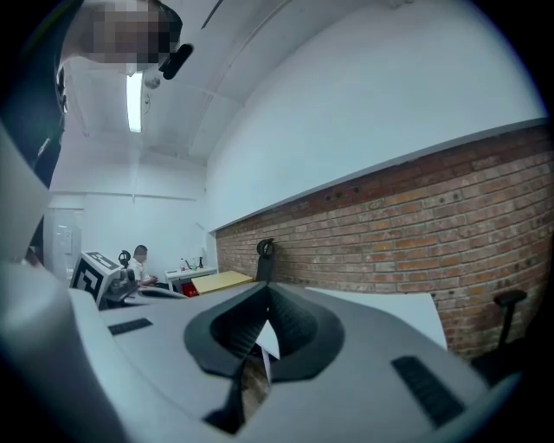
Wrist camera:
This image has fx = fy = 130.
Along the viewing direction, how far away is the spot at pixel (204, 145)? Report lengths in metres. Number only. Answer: 2.183
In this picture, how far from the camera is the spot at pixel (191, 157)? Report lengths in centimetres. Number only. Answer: 237.3
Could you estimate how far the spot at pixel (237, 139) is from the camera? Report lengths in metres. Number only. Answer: 1.564
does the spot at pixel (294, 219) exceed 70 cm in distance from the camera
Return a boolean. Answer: True
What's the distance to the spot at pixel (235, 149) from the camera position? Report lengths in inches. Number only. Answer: 62.1
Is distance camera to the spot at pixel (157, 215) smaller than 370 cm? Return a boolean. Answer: True
